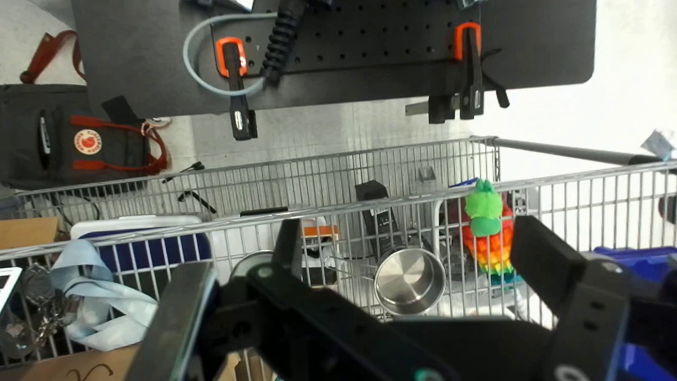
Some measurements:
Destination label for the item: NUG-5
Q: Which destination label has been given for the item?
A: The destination label given for the item is NUG-5.
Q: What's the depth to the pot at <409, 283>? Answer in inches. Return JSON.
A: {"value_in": 20.8}
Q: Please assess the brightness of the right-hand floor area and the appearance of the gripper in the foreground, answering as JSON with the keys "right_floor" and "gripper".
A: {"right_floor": "very bright, nearly washed out", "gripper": "dark, with little visible detail"}
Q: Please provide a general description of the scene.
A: The view looks down past dark gripper parts onto a wire-sided basket or cart holding assorted items, including a metal vessel and a brightly coloured toy-like object. Above it is a dark, perforated surface with two black and orange clamps attached. A dark backpack with reddish-brown straps is on the left.
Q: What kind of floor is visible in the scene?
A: The floor is pale and light grey to white.
